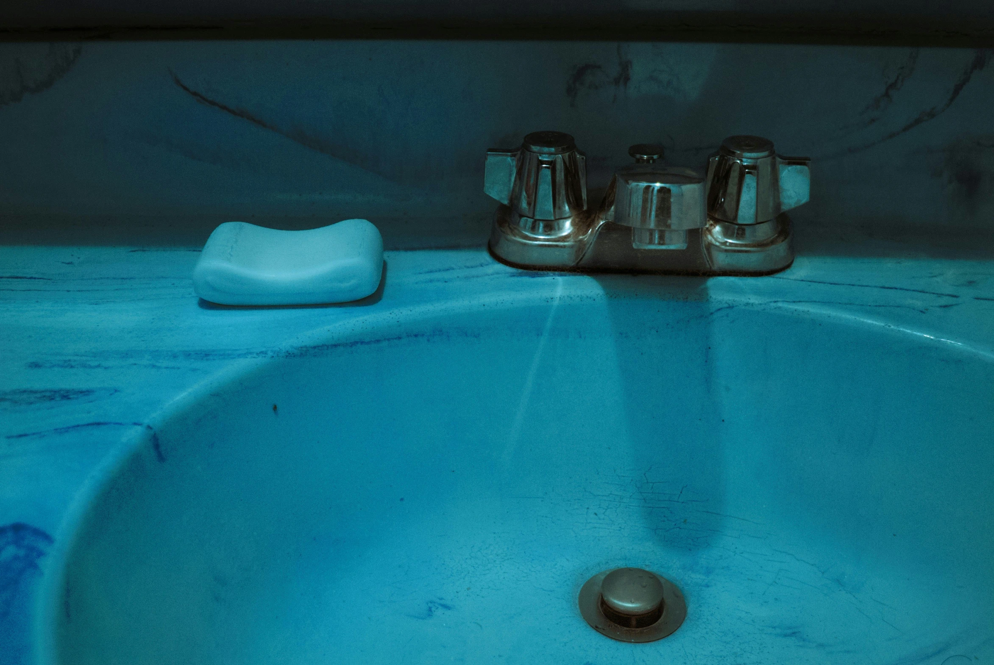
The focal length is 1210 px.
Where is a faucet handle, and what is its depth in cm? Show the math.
Position in the image: (755, 181)
Endpoints: (707, 183), (810, 178)
Apparent size = √((810 - 707)² + (183 - 178)²) = 103 px
Physical size ≈ 4.9 cm
Depth = focal length · physical size / apparent size = 1210 · 4.9 / 103 = 57.6 cm
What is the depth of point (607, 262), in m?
0.601
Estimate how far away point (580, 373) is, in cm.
60.0
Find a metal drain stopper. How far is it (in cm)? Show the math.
Position in the image: (632, 605)
Endpoints: (580, 597), (686, 612)
Apparent size = √((686 - 580)² + (612 - 597)²) = 107 px
Physical size ≈ 5.1 cm
Depth = focal length · physical size / apparent size = 1210 · 5.1 / 107 = 57.7 cm
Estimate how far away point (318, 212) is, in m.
0.662
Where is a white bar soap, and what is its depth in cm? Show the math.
Position in the image: (290, 263)
Endpoints: (193, 271), (382, 259)
Apparent size = √((382 - 193)² + (271 - 259)²) = 189 px
Physical size ≈ 9.1 cm
Depth = focal length · physical size / apparent size = 1210 · 9.1 / 189 = 58.3 cm
